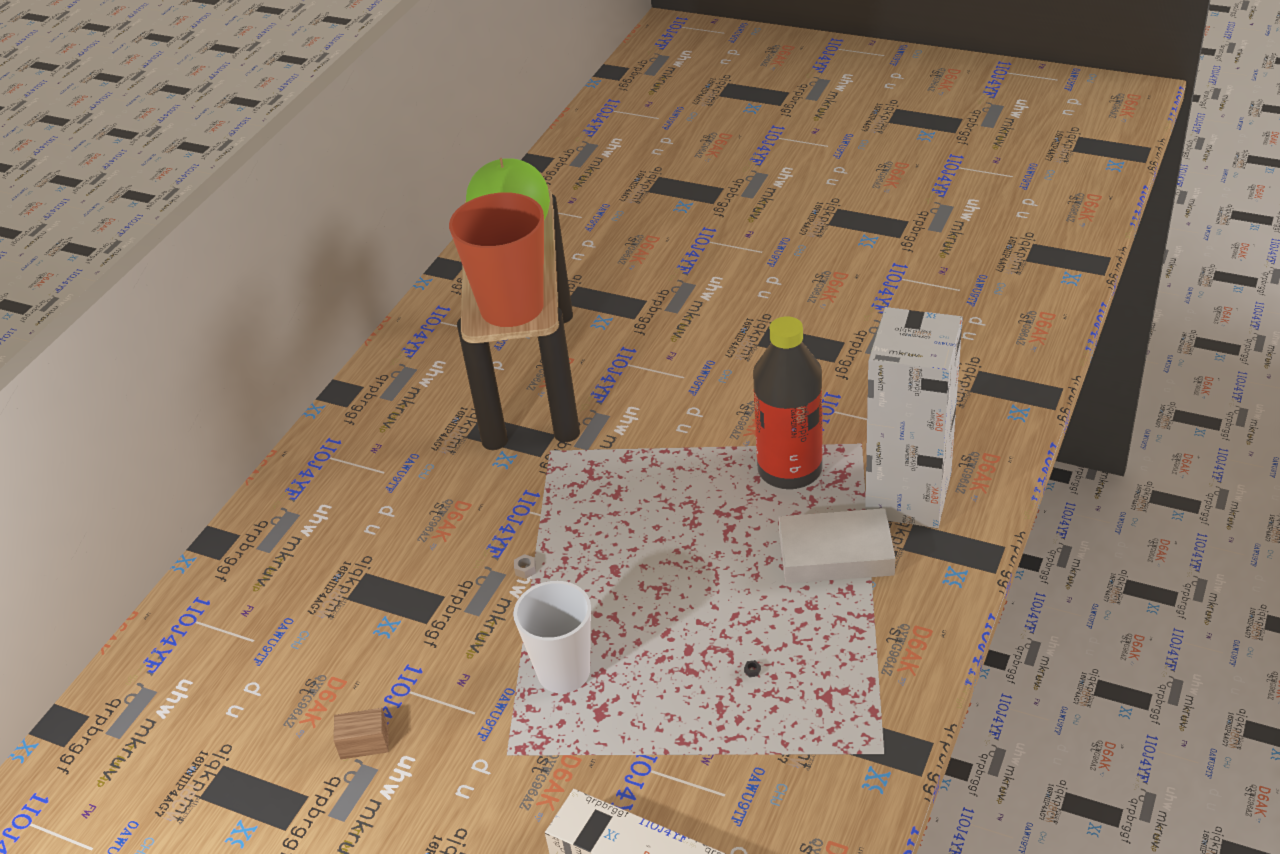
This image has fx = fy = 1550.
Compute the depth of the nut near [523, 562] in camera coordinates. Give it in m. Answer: Approximately 1.45 metres.
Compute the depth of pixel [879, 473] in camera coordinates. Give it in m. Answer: Approximately 1.42 metres.
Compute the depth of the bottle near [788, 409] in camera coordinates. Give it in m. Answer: Approximately 1.43 metres.
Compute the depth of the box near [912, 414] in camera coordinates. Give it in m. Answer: Approximately 1.36 metres.
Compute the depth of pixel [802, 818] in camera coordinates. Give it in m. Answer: Approximately 1.23 metres.
